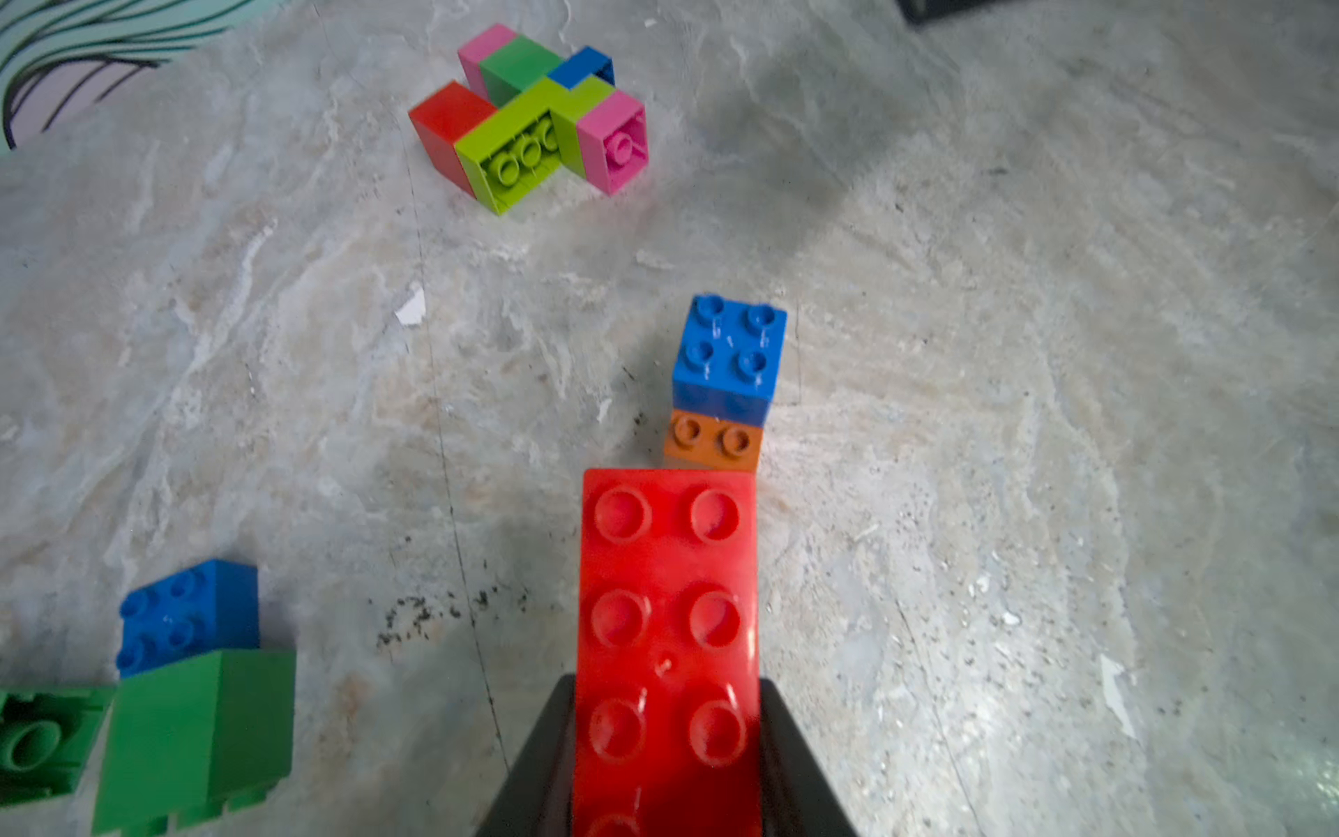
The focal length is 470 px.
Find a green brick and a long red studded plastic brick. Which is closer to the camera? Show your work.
Green brick: at (202, 716), depth: about 14.2 cm
Long red studded plastic brick: at (667, 643), depth: about 8.1 cm
Comparison: 8.1 < 14.2
Answer: long red studded plastic brick
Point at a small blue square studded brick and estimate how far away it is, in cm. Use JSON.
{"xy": [192, 614], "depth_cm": 16.4}
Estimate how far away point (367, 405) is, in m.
0.214
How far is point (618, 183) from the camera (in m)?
0.257
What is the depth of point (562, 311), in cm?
22.8
